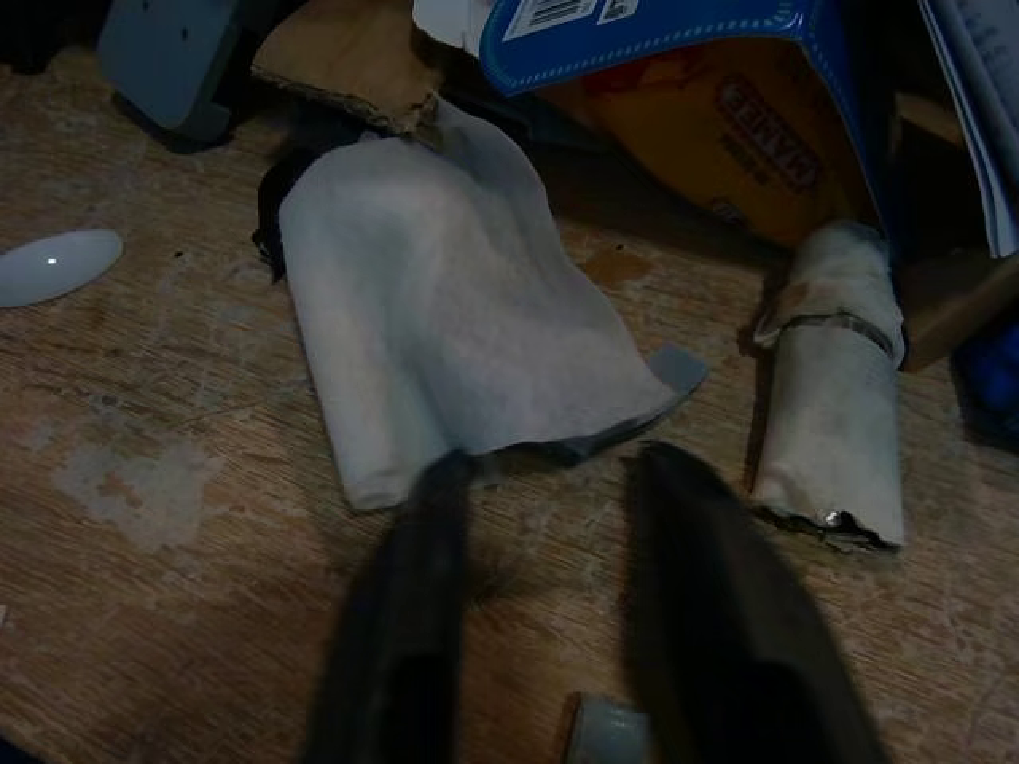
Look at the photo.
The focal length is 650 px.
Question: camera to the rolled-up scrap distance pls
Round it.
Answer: ~0.13 m.

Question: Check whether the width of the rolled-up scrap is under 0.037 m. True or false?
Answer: True.

